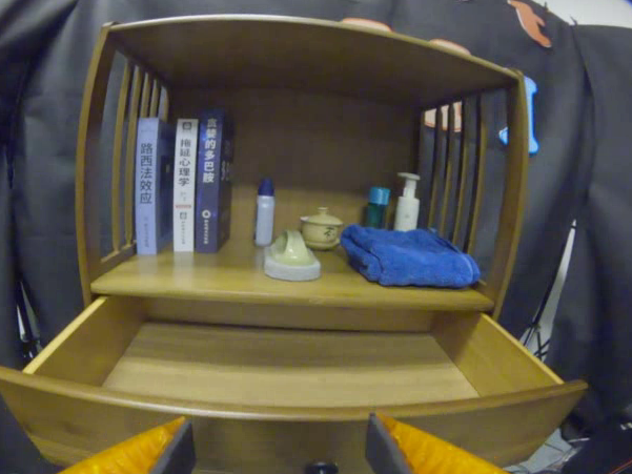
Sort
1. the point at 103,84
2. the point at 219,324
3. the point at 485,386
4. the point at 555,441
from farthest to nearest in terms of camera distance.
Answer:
the point at 555,441, the point at 219,324, the point at 485,386, the point at 103,84

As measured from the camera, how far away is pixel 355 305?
39.3 centimetres

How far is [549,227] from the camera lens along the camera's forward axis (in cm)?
91.8

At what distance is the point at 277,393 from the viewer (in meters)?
0.37

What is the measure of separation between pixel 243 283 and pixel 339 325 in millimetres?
212

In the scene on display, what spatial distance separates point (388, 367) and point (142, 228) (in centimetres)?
44.4

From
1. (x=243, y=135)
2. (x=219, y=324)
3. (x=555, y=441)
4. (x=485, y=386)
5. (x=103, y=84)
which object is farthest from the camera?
(x=555, y=441)

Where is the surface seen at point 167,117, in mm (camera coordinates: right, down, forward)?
(-288, -293, 619)

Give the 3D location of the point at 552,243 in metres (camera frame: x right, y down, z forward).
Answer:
(0.780, -0.018, 0.946)

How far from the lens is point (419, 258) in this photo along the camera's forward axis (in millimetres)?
460

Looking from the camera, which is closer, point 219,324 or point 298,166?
point 219,324

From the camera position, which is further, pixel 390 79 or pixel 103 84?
pixel 390 79

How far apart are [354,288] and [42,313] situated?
2.276ft

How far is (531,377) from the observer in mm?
316

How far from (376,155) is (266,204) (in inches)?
11.46

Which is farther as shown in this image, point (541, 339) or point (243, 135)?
point (541, 339)

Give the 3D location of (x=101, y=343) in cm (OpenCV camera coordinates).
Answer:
(-24.8, 13.2, 32.4)

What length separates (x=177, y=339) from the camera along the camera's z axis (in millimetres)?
453

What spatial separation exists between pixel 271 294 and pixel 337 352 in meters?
0.18

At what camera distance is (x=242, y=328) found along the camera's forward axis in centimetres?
51.8

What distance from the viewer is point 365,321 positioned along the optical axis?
548mm

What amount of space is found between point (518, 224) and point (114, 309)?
21.36 inches

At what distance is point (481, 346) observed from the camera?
1.389 ft
